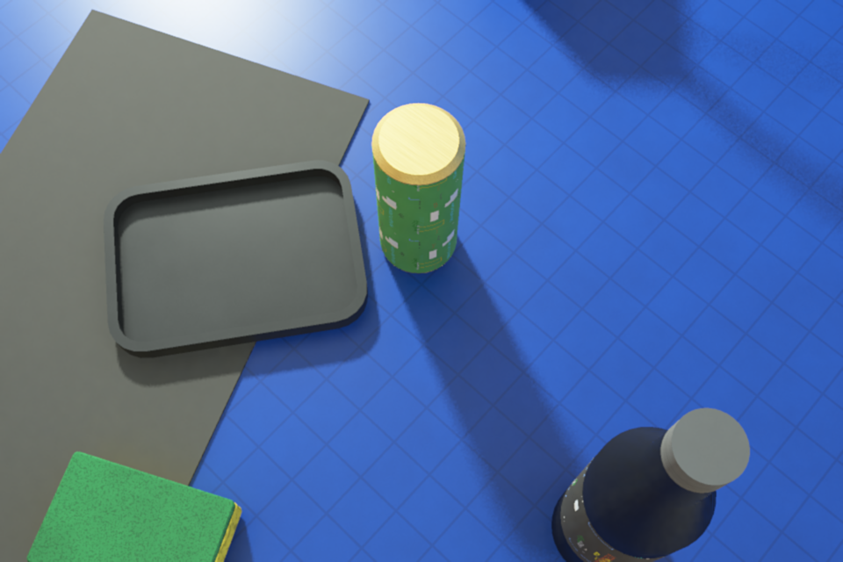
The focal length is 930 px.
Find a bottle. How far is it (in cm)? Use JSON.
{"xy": [650, 490], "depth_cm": 39.7}
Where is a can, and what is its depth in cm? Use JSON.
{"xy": [418, 185], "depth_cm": 51.4}
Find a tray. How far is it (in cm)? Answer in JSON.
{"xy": [233, 259], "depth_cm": 63.1}
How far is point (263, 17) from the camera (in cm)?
71.5
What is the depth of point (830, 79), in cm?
69.6
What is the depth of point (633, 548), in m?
0.43
